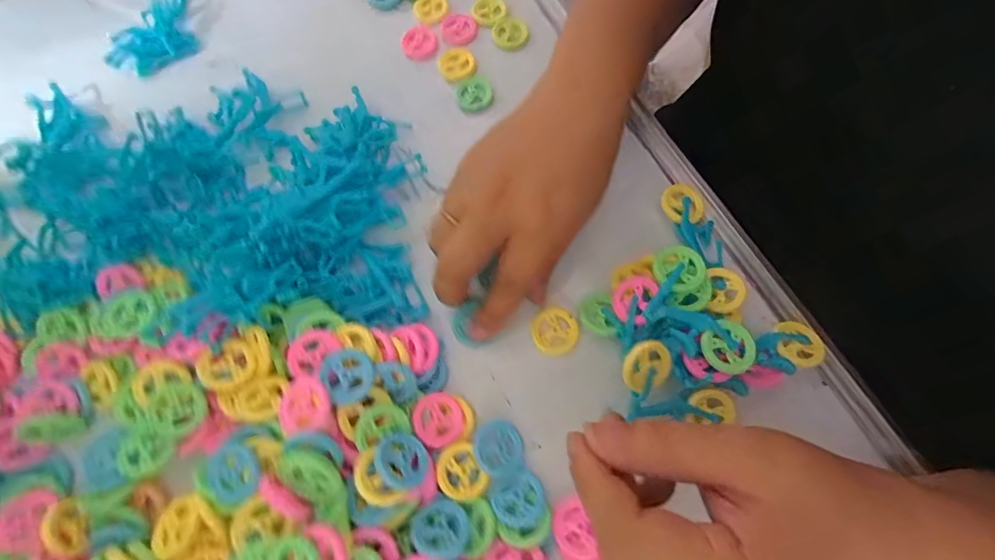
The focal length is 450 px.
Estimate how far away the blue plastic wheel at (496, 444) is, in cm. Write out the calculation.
Endpoints: (495, 419), (495, 477)
Actual size ≈ 3.4 cm
Apparent size = 477 - 419 = 58 px
Depth = focal length * actual size / apparent size = 450 * 3.4 / 58 = 26.4 cm
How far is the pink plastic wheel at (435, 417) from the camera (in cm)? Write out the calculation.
Endpoints: (438, 392), (438, 448)
Actual size ≈ 3.3 cm
Apparent size = 448 - 392 = 56 px
Depth = focal length * actual size / apparent size = 450 * 3.3 / 56 = 26.5 cm
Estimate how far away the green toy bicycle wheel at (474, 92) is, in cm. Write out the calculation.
Endpoints: (456, 102), (492, 88)
Actual size ≈ 3.0 cm
Apparent size = sqrt((492 - 456)^2 + (102 - 88)^2) = 39 px
Depth = focal length * actual size / apparent size = 450 * 3.0 / 39 = 34.6 cm
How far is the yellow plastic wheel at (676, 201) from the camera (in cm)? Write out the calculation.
Endpoints: (661, 203), (704, 203)
Actual size ≈ 3.0 cm
Apparent size = 704 - 661 = 43 px
Depth = focal length * actual size / apparent size = 450 * 3.0 / 43 = 31.4 cm
